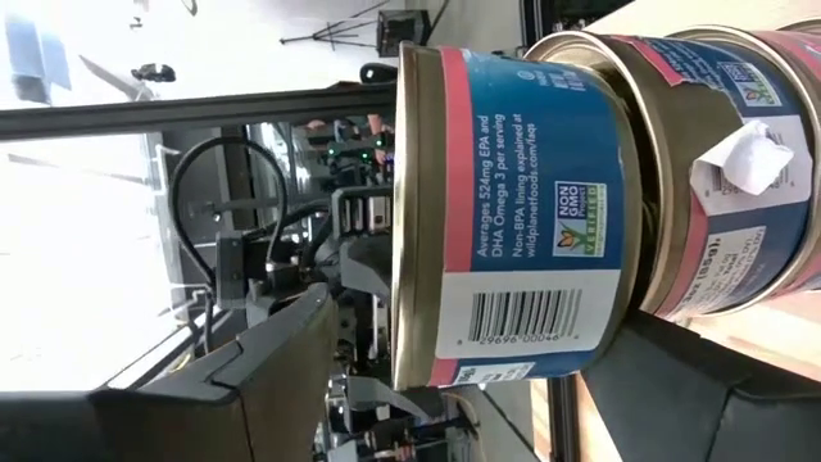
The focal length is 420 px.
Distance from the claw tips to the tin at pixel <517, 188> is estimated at 46 millimeters.
